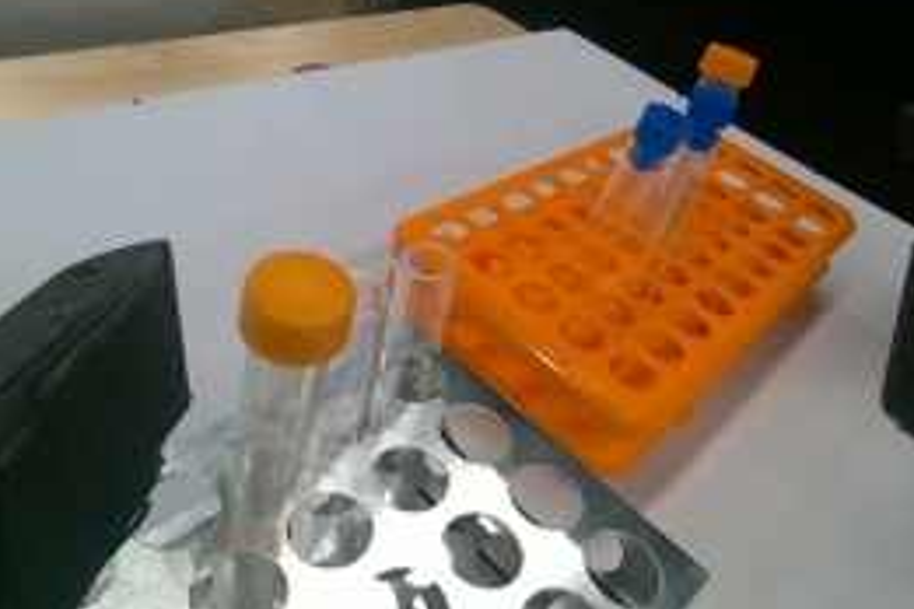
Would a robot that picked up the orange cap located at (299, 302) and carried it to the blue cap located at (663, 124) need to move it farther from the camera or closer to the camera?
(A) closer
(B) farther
B
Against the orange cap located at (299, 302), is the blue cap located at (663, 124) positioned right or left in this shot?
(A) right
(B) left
A
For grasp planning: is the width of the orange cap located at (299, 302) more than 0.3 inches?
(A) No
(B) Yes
B
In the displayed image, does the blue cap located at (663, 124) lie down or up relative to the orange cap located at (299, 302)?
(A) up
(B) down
A
